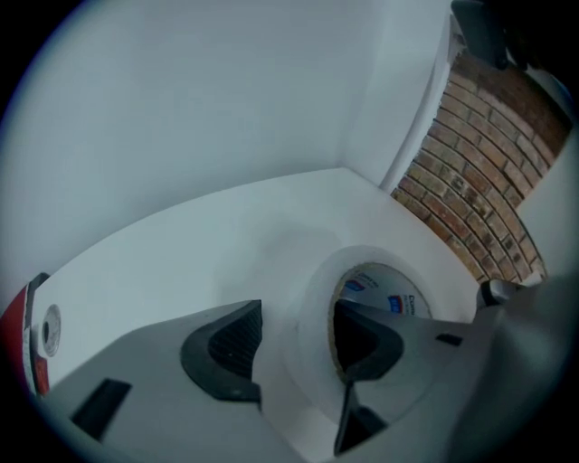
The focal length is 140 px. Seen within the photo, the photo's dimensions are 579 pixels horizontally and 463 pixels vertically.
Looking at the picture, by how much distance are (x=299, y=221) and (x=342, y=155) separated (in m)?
0.337

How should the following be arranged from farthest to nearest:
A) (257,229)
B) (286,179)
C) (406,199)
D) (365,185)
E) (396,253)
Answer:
1. (406,199)
2. (365,185)
3. (286,179)
4. (396,253)
5. (257,229)

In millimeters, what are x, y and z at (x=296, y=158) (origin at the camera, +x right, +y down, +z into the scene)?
(12, -175, 297)

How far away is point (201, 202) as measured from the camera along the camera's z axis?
0.600 ft

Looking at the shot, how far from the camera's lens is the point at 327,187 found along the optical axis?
28.1cm

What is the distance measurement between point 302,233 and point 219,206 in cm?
12.7

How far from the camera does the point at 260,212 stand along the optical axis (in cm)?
19.5

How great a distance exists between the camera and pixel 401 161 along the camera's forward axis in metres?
0.290

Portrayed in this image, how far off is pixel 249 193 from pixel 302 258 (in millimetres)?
139

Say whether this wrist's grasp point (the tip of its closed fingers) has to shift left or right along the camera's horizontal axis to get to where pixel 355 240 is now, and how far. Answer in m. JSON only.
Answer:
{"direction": "right", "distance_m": 0.091}

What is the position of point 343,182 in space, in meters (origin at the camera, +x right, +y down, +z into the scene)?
(0.131, -0.128, 0.319)

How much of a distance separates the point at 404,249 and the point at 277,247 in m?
0.233

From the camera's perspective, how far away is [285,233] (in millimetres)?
179

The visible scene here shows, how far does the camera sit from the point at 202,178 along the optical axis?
0.648 feet

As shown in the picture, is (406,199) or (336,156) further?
(406,199)

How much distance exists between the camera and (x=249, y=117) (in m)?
0.176

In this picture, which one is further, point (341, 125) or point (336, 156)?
point (336, 156)

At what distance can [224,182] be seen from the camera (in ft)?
0.751

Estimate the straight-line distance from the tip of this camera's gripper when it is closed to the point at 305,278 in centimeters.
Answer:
3.7

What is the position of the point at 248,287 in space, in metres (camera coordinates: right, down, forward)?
(-0.043, 0.054, 0.128)

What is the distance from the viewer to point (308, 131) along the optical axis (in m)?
0.262

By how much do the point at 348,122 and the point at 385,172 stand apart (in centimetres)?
17.8

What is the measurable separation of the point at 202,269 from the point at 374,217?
0.299 meters

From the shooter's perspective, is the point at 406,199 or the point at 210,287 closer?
the point at 210,287

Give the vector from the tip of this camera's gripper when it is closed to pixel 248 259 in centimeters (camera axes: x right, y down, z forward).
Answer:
(-5.6, -2.4, 3.7)

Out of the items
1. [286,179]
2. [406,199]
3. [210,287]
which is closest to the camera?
[210,287]
